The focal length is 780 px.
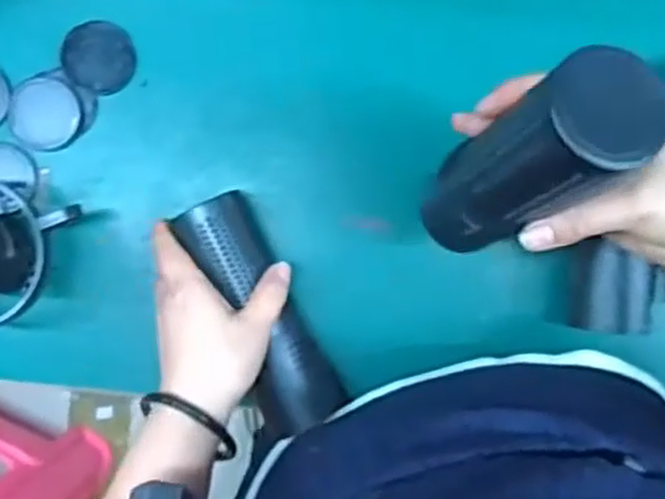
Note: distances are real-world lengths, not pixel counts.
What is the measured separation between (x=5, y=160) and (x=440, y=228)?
1.022 feet

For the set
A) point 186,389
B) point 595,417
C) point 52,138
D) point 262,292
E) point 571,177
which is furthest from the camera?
point 52,138

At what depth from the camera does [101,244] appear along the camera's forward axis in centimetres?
56.9

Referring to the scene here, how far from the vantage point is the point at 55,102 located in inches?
21.51

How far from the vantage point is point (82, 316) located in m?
0.583

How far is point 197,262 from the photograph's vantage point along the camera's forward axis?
1.634ft

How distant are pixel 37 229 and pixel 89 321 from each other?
4.32 inches

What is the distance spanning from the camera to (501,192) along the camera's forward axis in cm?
38.3

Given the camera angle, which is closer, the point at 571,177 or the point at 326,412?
the point at 571,177

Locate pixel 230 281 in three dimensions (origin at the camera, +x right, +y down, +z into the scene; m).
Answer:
(-0.065, 0.020, 0.496)

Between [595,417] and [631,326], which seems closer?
[595,417]

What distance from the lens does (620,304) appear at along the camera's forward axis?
519 millimetres

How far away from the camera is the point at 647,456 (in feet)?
1.167

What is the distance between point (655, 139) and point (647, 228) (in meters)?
0.068

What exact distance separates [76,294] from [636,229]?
1.279 feet

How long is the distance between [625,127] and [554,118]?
0.102ft

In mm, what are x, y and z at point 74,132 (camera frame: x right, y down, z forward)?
(-183, -83, 548)

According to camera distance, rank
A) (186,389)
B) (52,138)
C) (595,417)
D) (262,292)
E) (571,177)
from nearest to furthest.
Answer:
(571,177)
(595,417)
(186,389)
(262,292)
(52,138)

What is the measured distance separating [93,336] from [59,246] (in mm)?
77

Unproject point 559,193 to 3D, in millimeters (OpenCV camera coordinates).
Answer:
(99, -24, 351)

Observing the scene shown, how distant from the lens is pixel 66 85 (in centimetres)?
54.6

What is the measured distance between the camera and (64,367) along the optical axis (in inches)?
23.53
